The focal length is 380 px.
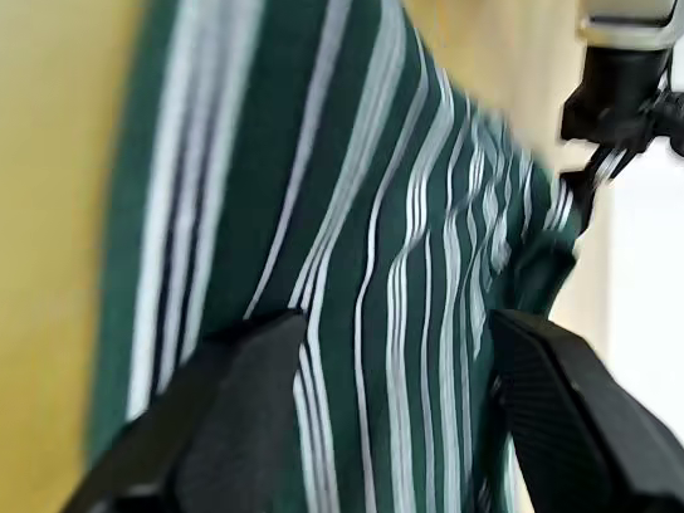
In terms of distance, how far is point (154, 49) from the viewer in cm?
9.3

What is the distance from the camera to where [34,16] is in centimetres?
7.7

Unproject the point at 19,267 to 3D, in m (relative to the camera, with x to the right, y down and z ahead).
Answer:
(-0.062, 0.002, 0.077)

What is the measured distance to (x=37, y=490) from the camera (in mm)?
76

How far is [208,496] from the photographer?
0.061m

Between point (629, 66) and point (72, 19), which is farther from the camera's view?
point (629, 66)

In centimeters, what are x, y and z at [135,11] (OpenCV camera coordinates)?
(-4.6, -5.4, 9.1)

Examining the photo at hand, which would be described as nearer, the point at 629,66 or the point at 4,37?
the point at 4,37

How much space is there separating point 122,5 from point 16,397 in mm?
85

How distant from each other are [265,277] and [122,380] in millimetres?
39

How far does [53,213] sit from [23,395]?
37 millimetres

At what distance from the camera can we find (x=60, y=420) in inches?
3.15

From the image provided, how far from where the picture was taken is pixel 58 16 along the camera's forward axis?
0.081m

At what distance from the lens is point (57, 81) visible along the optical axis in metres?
0.082

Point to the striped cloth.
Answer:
(391, 345)

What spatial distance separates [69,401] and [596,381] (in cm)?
10.3

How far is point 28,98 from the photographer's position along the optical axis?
78mm
